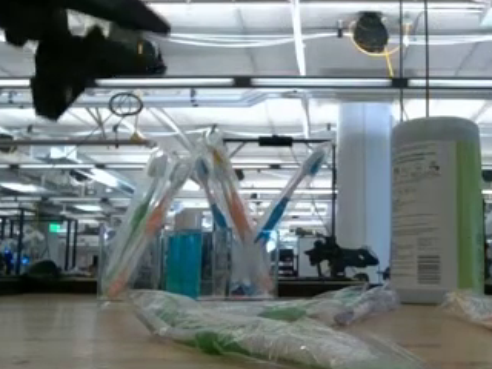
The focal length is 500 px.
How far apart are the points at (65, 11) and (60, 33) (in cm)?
2.0
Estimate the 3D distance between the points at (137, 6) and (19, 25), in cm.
8.3
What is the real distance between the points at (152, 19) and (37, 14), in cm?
7.9
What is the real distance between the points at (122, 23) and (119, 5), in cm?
1.1
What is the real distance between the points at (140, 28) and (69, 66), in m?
0.064
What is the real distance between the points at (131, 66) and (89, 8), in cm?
5.1
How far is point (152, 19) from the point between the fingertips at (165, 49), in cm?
2.5
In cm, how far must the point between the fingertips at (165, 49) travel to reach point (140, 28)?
2.5
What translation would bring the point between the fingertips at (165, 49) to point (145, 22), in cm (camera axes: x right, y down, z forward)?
-0.6, -1.0, -2.5
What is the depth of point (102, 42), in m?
0.382
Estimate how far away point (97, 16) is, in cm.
33.2
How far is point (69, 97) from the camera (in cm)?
42.2
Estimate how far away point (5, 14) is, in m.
0.338
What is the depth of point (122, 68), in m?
0.369
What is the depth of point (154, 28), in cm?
34.5
